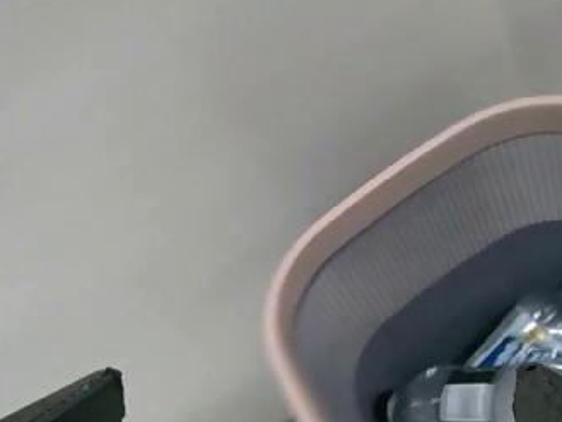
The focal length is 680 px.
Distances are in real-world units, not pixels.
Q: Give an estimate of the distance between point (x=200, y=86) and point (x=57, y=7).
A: They're about 9.3 cm apart.
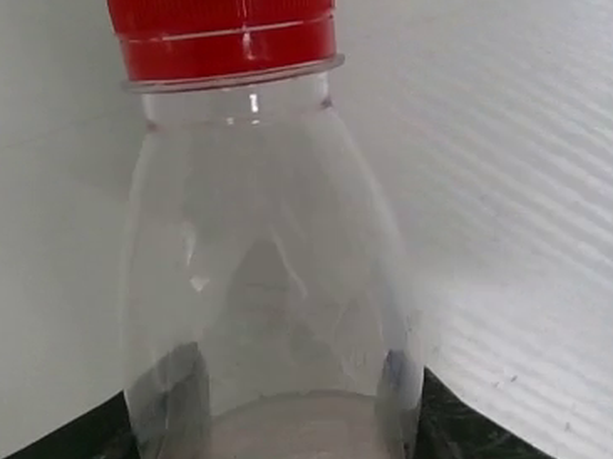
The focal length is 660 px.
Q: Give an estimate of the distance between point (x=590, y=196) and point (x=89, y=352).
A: They're about 14.3 cm apart.
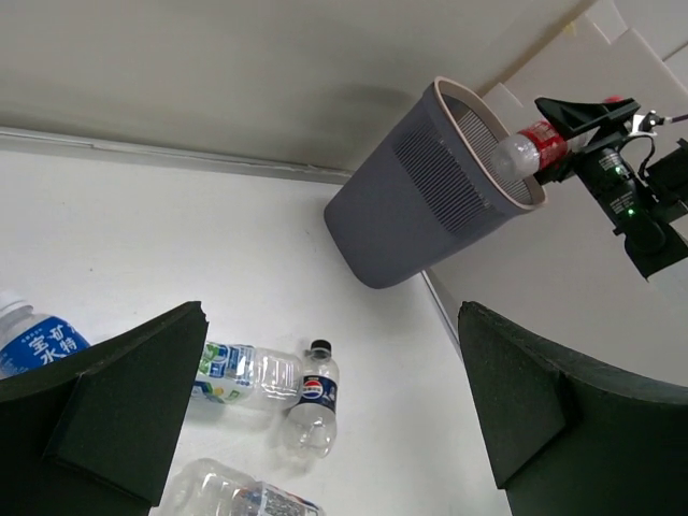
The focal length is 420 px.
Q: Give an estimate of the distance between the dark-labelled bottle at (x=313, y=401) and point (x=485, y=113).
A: They're about 58.6 cm apart.
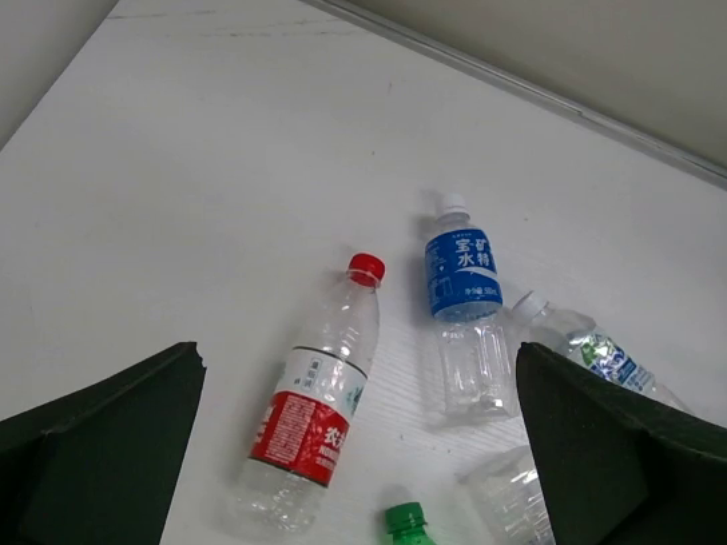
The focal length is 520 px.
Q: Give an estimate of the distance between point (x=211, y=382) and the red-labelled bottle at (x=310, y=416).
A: They're about 10.1 cm apart.
